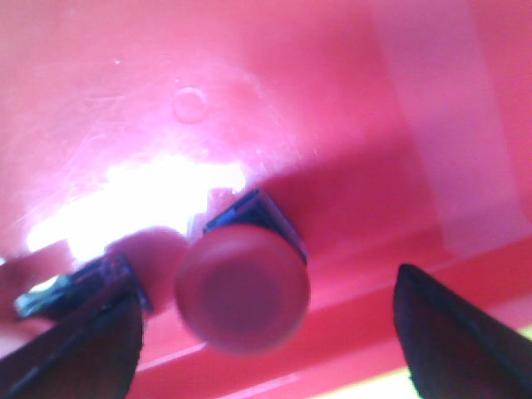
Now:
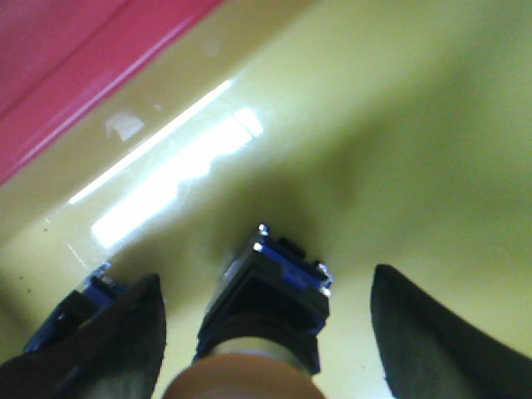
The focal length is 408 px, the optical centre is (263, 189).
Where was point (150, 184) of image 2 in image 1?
out of view
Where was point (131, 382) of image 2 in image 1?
on the gripper
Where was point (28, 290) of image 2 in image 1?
out of view
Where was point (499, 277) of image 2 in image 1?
out of view
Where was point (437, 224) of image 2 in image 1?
out of view
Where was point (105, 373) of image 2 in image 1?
on the gripper
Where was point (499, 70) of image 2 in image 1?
out of view
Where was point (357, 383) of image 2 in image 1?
out of view
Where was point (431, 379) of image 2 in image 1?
on the gripper
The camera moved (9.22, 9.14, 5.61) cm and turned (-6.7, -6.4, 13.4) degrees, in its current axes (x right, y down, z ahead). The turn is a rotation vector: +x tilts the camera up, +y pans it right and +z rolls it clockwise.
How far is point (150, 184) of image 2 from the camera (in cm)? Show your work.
Same point in image 1: out of view, so can't triangulate
Depth ≈ 15.3 cm
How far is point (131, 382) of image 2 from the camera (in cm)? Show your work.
Same point in image 1: it moves with the camera, so can't triangulate
Depth ≈ 8.9 cm
